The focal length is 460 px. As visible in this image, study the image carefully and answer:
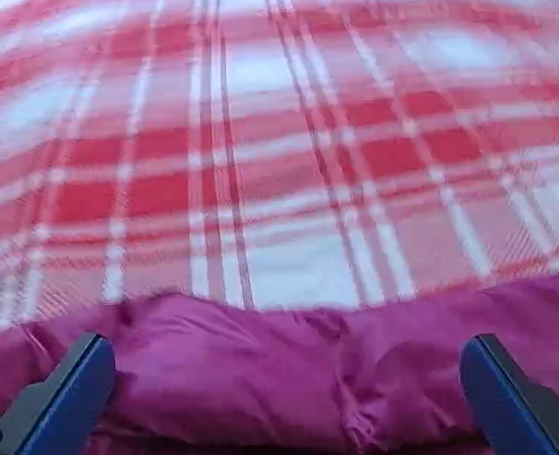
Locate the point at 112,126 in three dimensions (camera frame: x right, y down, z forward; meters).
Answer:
(-0.107, -0.064, 0.279)

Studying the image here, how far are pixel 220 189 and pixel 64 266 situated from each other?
0.088 metres

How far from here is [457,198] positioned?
0.752 feet

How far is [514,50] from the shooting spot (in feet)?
1.119

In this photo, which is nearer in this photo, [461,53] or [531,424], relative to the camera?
[531,424]

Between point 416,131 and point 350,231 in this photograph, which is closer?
point 350,231

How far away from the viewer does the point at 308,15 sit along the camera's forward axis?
1.258 ft

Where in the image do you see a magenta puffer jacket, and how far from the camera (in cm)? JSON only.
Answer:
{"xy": [280, 449], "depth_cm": 14.0}

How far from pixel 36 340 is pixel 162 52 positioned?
26.8 centimetres

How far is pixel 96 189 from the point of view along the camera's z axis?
0.241 metres

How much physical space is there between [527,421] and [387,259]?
5.20 inches

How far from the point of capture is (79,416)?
9.4 centimetres

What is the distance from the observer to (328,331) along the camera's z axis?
16.3 centimetres

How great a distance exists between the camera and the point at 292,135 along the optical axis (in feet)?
0.873

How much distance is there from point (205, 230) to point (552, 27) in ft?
1.350

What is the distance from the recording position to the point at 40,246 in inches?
8.43

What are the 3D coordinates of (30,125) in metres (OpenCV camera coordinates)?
(-0.176, -0.070, 0.287)

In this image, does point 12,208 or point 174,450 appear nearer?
point 174,450
